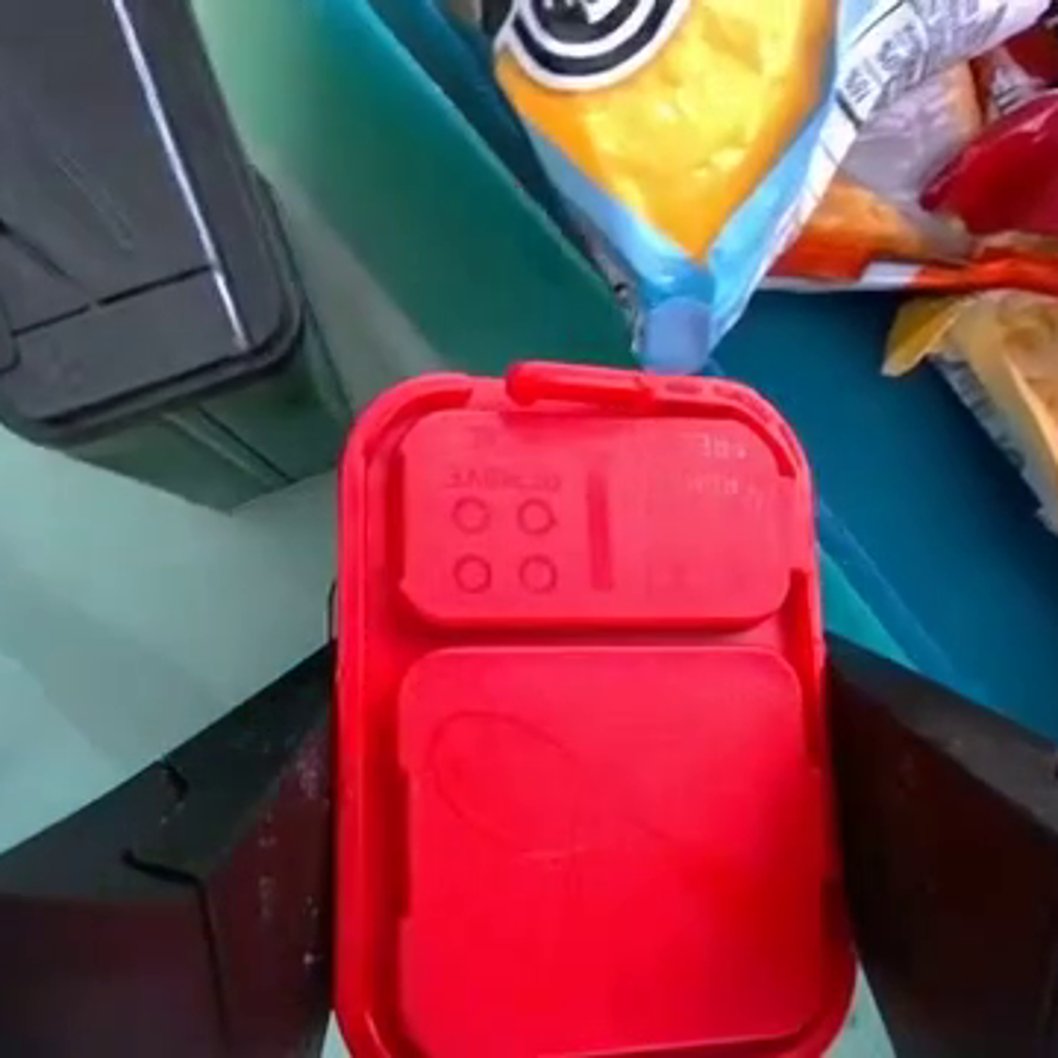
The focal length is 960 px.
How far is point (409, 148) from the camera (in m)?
0.179
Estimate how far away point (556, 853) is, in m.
0.085
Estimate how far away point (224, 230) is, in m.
0.094
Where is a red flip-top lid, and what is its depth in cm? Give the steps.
Position in the image: (589, 862)
Edge pixels: (340, 712), (825, 708)
Size in pixels = √((825 − 340)² + (712 − 708)²) = 485 px
Real size ≈ 4.6 cm
Depth = focal length × real size ÷ size in pixels = 960 × 4.6 ÷ 485 = 9.1 cm
